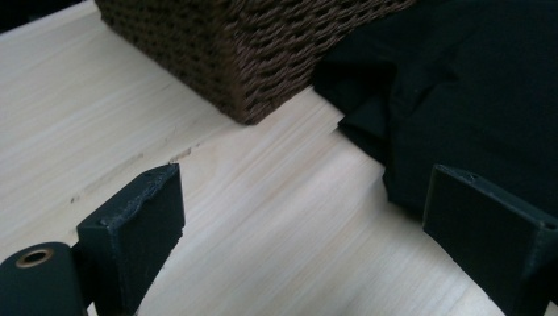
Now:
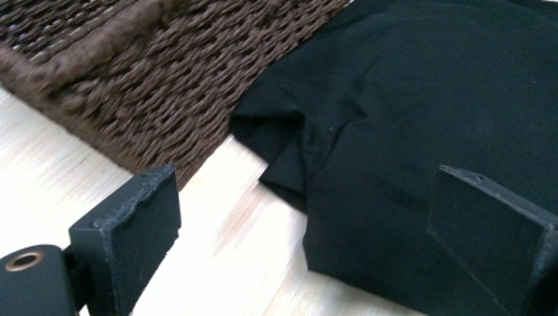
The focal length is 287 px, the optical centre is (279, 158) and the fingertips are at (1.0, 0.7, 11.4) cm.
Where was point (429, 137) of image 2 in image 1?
[527, 100]
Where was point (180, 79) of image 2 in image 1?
[291, 6]
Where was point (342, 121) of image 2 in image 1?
[428, 85]
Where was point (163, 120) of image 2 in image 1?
[266, 42]
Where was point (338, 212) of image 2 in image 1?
[426, 154]
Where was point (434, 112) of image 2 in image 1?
[532, 79]
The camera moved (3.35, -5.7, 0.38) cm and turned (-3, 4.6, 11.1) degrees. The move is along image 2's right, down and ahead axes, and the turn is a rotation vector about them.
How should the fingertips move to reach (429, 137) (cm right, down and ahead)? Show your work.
Match in image 1: (527, 100)
Lens distortion: small
Without the rotation = (527, 100) rotated by (3, -4.6, -11.1) degrees = (477, 46)
Shift in y = 46 - 137 = -91 px
Pixels from centre = 46 - 158 = -112 px
Depth = (focal length * move down - pixels from centre * move ahead) / shift = (287 * (-5.7) - (-112) * 0.38) / (-91) = (-1635.9 - (-42.56)) / (-91) = -1593.34 / (-91) = 17.5 cm
Right of the camera = (x - centre x) * depth / focal length = (429 - 279) * 17.5 / 287 = 9.1 cm
Down from the camera = (y - centre y) * depth / focal length = (137 - 158) * 17.5 / 287 = -1.3 cm
From the fingertips = (right, down, depth) - fingertips = (9.1, -1.3, 17.5) - (1.0, 0.7, 11.4) = (8.1, -2.0, 6.1) cm
Would the fingertips close on that exact spot? no
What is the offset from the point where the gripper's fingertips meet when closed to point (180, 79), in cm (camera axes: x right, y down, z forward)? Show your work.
Match in image 1: (291, 6)
Lens distortion: small
Without the rotation = (291, 6) rotated by (3, -4.6, -11.1) degrees = (236, -12)
Shift in y = -12 - 79 = -91 px
Pixels from centre = -12 - 158 = -170 px
Depth = (focal length * move down - pixels from centre * move ahead) / shift = (287 * (-5.7) - (-170) * 0.38) / (-91) = (-1635.9 - (-64.6)) / (-91) = -1571.3 / (-91) = 17.3 cm
Right of the camera = (x - centre x) * depth / focal length = (180 - 279) * 17.3 / 287 = -6.0 cm
Down from the camera = (y - centre y) * depth / focal length = (79 - 158) * 17.3 / 287 = -4.8 cm
From the fingertips = (right, down, depth) - fingertips = (-6.0, -4.8, 17.3) - (1.0, 0.7, 11.4) = (-7.0, -5.5, 5.9) cm
Would the fingertips close on that exact spot? no
